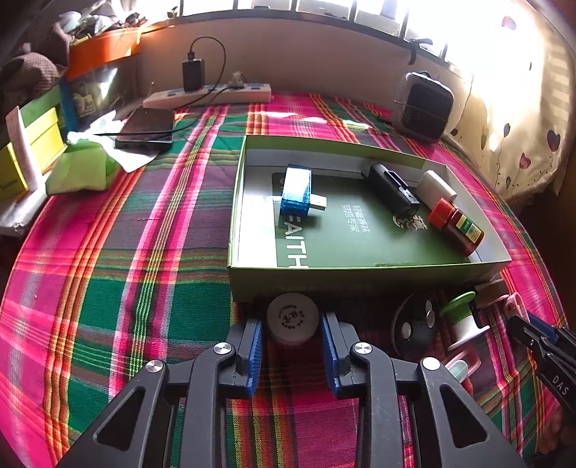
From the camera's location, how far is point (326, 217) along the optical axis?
0.594ft

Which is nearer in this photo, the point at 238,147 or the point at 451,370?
the point at 451,370

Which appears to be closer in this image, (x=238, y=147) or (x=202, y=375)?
(x=202, y=375)

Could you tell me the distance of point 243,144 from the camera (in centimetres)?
18.5

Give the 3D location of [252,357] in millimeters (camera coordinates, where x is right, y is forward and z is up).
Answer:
(-13, 75, -46)

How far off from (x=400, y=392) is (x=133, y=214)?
0.217 metres

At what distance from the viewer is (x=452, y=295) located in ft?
0.476

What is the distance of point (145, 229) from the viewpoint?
156mm

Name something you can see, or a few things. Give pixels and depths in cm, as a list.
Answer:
- blue adapter [296, 193]: 17.3 cm
- green open box [364, 270]: 10.9 cm
- power strip [209, 97]: 35.3 cm
- red-lidded jar [457, 226]: 16.4 cm
- white round container [292, 318]: 11.2 cm
- white plug [436, 187]: 19.5 cm

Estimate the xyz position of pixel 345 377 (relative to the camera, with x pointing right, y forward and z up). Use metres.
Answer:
(0.020, 0.067, -0.050)

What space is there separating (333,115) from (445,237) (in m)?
0.300

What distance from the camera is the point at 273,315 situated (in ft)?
0.370

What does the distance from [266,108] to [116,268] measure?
1.121 feet

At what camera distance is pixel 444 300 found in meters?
0.142

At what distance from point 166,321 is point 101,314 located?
0.053 metres

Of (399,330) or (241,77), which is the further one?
(241,77)

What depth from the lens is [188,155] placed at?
0.227 metres

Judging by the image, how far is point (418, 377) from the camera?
60 mm
